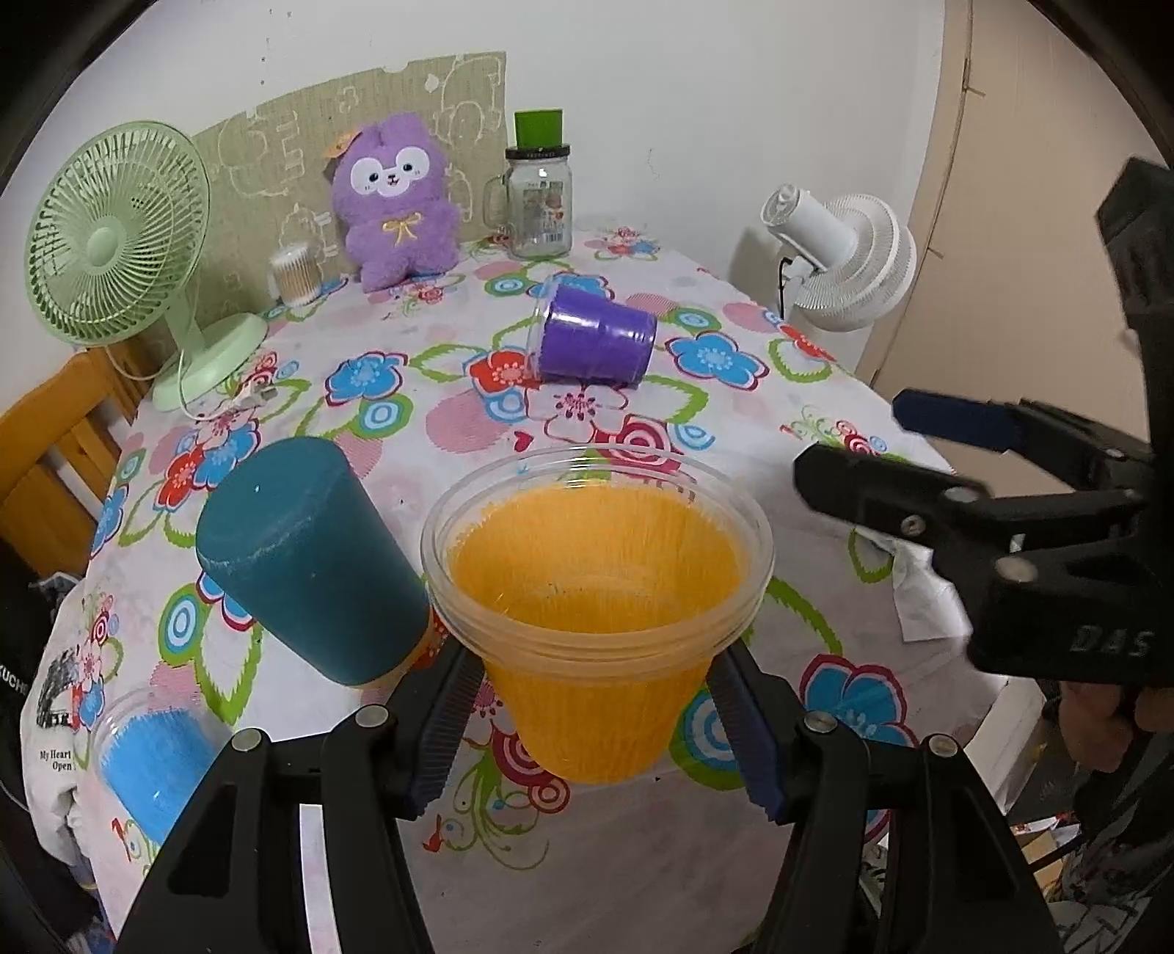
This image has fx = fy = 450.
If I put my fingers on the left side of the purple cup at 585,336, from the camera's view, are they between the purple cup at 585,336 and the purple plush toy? yes
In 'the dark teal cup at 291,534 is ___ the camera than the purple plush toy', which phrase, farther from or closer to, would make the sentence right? closer to
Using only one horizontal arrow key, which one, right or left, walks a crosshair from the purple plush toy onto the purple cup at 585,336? right
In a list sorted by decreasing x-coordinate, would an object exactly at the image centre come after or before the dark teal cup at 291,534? before
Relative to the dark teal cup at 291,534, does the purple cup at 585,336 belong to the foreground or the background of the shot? the background
